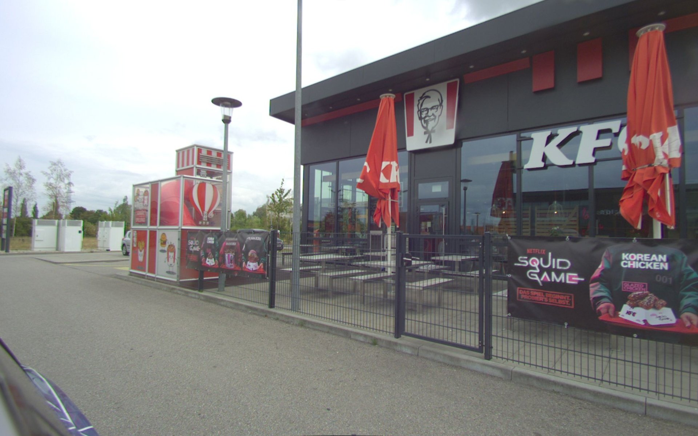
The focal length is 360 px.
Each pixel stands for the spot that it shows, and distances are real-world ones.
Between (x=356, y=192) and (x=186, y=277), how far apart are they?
445 cm

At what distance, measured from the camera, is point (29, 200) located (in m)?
41.4

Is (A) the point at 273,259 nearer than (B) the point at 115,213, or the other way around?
(A) the point at 273,259

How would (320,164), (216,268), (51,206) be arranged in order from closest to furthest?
(216,268), (320,164), (51,206)

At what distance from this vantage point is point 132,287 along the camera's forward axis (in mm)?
8829

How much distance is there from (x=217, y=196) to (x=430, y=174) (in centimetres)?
651

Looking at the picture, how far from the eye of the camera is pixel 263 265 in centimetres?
616

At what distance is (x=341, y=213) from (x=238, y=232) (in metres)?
30.0

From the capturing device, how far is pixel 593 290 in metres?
8.64

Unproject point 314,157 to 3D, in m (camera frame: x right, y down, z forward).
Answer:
(-1.21, -2.37, 15.04)

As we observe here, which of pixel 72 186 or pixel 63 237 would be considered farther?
pixel 72 186

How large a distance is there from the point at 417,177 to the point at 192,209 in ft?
23.0

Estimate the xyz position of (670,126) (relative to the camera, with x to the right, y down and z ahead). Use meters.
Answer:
(4.41, -1.18, 4.88)

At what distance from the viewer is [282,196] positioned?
28.8 m

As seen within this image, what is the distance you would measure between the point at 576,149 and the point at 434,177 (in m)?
3.81

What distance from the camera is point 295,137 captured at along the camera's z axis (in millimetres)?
5993

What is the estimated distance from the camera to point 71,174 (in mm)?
42740

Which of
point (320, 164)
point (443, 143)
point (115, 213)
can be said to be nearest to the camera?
point (443, 143)

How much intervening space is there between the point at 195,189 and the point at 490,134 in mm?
8711

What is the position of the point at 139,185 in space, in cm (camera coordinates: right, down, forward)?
(-561, -83, 997)

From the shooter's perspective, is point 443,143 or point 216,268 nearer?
point 216,268

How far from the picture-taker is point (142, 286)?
897cm

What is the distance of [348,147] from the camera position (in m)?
13.9
